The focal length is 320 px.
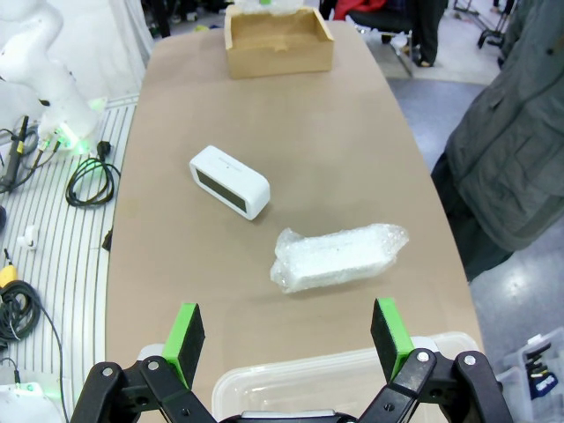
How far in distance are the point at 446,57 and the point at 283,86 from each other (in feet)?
7.814

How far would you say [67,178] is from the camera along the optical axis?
0.744m

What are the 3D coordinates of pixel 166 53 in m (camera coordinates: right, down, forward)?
(-0.326, -0.461, 0.779)

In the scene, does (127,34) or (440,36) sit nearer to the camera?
(127,34)

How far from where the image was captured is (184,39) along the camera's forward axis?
2.658 feet

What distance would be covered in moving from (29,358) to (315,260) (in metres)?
0.681

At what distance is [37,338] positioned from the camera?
1.774 feet

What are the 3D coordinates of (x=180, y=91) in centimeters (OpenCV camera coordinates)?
(-24.1, -29.9, 69.2)

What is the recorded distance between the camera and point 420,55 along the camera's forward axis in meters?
2.074

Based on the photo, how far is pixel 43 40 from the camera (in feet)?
1.641

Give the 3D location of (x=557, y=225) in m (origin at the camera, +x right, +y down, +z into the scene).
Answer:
(1.838, 0.047, 1.582)

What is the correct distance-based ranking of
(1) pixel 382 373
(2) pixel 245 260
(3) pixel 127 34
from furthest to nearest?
(3) pixel 127 34, (2) pixel 245 260, (1) pixel 382 373

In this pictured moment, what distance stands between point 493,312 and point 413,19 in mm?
1919

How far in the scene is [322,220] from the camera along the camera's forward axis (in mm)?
532

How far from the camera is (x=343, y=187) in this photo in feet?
1.842

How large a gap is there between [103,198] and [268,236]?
455 mm

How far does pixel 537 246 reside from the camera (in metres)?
1.519

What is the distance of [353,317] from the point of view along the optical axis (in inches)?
17.90

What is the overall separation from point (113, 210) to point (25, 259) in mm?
289

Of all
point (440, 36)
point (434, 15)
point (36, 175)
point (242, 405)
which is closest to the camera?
point (242, 405)

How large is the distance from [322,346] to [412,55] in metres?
2.418

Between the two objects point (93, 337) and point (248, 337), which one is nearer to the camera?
point (248, 337)

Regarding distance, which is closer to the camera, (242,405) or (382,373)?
(242,405)
